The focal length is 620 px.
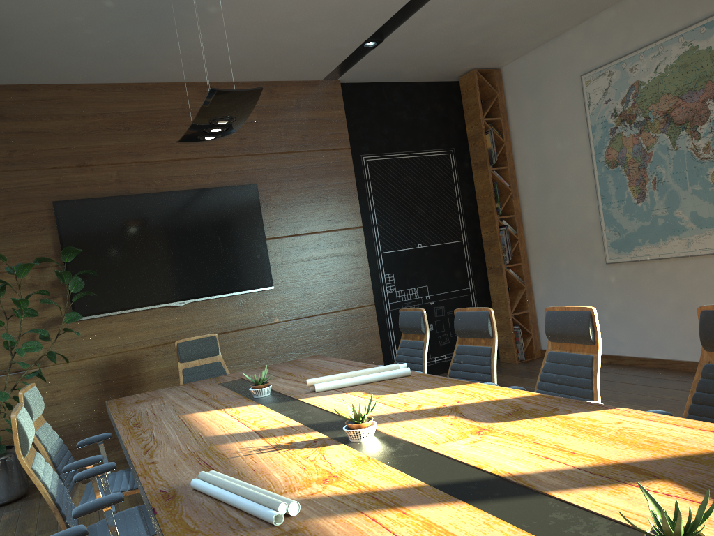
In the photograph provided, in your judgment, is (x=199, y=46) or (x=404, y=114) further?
(x=404, y=114)

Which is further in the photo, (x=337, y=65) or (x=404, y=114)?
(x=404, y=114)

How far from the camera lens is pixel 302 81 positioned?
278 inches

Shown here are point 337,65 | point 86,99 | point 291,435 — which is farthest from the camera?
point 337,65

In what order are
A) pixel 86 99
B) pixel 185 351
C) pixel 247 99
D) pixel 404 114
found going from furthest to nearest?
1. pixel 404 114
2. pixel 86 99
3. pixel 185 351
4. pixel 247 99

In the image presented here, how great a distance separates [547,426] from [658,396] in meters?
3.56

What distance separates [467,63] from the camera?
7.41 meters

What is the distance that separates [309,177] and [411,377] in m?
3.86

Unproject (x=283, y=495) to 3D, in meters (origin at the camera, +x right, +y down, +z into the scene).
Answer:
(-0.25, 0.67, 2.10)

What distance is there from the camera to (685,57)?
560 cm

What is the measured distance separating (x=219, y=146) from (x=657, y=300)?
485 centimetres

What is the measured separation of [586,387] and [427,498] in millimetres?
1725

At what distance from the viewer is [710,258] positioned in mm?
5723

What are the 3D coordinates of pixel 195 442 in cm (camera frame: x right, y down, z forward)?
(-79, 71, 303)

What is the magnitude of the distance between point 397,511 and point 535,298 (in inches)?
257

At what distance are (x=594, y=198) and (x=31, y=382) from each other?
19.9ft

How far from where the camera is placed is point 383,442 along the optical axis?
2.55 meters

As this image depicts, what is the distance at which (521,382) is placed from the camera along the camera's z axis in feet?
22.1

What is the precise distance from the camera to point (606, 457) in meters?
1.98

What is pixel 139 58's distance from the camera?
224 inches

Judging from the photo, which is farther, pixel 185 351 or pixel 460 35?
pixel 460 35

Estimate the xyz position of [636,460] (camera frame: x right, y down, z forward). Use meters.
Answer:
(0.87, 0.51, 1.91)

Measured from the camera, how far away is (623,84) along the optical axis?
246 inches
